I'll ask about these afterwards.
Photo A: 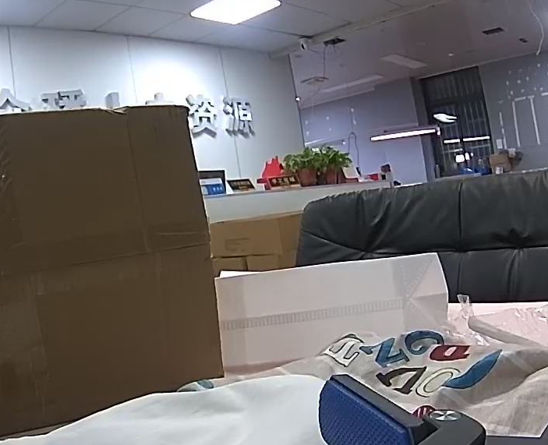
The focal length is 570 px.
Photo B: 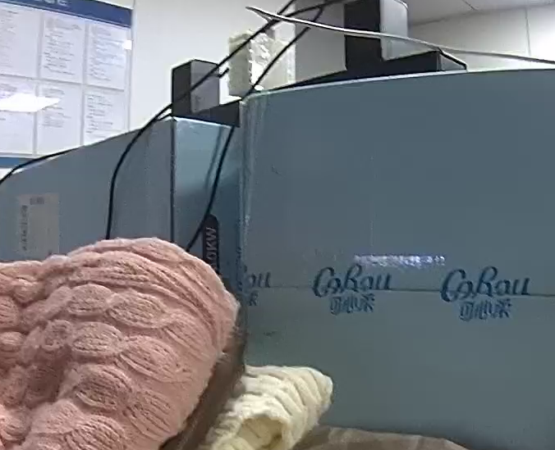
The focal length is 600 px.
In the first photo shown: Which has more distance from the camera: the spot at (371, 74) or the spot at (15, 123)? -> The spot at (371, 74) is more distant.
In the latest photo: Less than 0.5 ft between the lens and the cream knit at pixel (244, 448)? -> No
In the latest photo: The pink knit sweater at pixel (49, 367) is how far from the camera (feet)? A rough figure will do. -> Its depth is about 1 ft.
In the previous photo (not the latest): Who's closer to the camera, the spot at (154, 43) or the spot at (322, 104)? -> the spot at (154, 43)
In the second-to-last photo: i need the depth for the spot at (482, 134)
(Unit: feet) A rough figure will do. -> Its depth is about 20 ft.
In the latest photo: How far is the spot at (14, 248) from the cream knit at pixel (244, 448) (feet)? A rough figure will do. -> The distance is about 2 ft.
